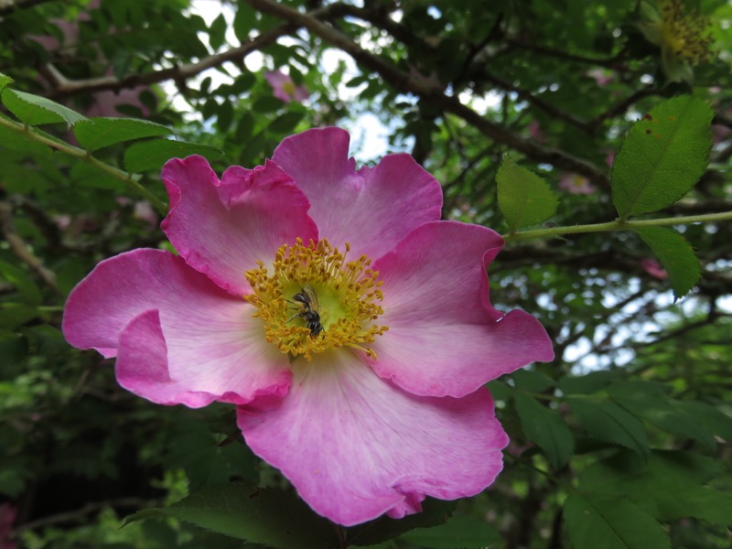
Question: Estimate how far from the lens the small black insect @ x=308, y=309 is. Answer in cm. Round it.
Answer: 11

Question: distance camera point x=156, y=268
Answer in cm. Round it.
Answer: 9

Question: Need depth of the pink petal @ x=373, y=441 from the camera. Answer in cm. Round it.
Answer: 9

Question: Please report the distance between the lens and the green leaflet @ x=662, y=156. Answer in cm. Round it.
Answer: 9

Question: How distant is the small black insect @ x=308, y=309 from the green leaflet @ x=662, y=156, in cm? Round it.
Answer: 5

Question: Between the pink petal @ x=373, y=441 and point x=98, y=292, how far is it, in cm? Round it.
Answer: 4

